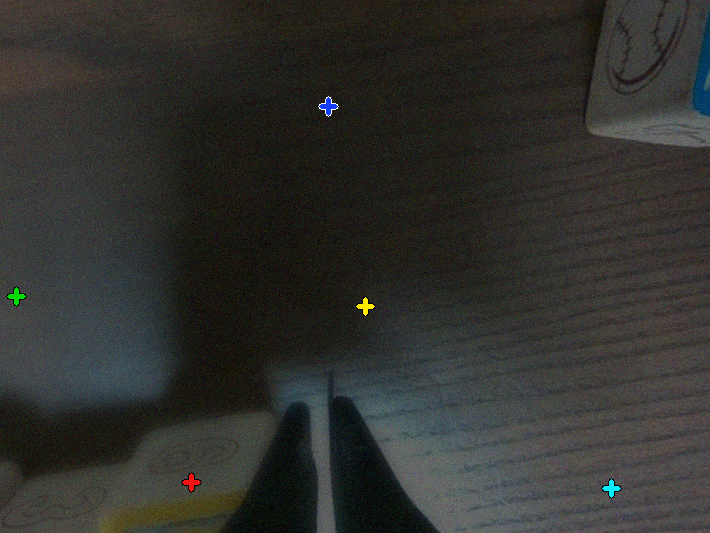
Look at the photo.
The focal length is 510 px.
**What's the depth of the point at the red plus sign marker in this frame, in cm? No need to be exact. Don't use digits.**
Nine centimetres.

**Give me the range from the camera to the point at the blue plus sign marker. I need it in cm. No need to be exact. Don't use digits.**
Ten centimetres.

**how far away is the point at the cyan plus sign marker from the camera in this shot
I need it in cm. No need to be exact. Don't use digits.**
Thirteen centimetres.

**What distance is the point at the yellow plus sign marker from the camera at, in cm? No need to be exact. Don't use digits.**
Eleven centimetres.

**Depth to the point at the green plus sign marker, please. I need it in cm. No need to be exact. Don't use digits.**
Ten centimetres.

